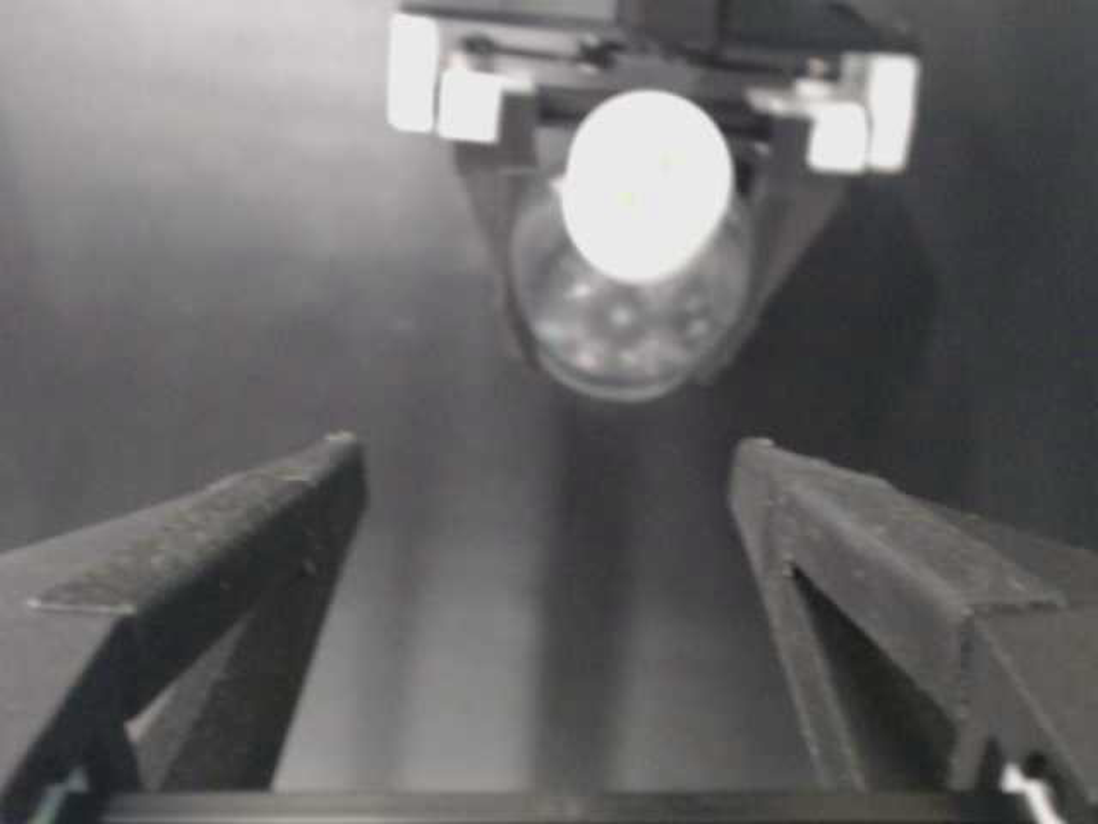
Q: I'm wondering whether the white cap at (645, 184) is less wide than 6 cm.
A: yep
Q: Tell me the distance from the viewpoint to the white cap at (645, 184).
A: around 22.9 cm
